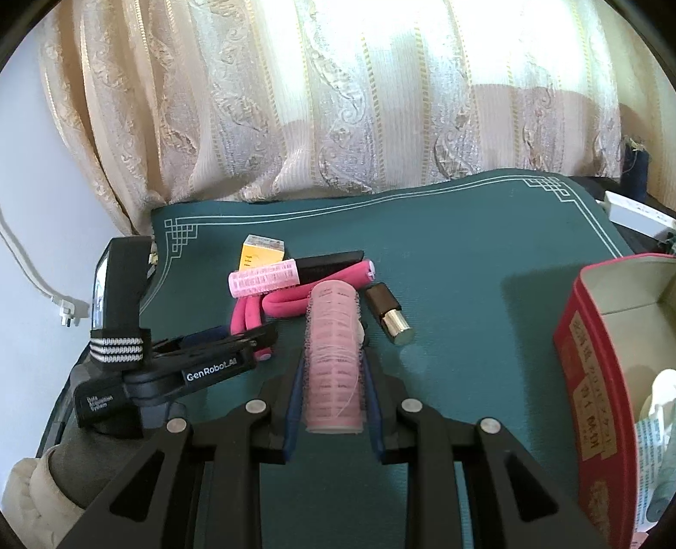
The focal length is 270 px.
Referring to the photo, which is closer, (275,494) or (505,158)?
(275,494)

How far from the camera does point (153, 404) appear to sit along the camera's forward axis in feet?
0.34

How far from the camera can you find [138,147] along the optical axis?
308mm

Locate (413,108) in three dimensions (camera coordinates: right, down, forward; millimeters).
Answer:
(101, -222, 291)

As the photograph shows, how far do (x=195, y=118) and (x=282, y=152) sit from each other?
0.17 m

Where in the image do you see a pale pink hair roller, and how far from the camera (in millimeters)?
[334,361], 105 millimeters

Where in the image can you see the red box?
(596, 361)

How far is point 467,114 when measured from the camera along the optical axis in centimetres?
28.9

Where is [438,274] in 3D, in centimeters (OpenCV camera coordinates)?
(9.6, -0.1, 24.1)

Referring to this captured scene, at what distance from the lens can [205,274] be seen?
1.313ft

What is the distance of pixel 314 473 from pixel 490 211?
0.33 metres

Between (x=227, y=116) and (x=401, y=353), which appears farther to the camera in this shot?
(x=227, y=116)

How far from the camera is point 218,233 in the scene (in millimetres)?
468

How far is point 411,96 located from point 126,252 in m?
0.35

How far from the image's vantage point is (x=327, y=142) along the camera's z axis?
34.0 centimetres

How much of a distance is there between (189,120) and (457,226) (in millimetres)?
441

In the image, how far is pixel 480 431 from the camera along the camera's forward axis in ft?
0.20

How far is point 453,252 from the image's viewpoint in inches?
10.17

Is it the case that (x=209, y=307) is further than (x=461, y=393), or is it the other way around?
(x=209, y=307)
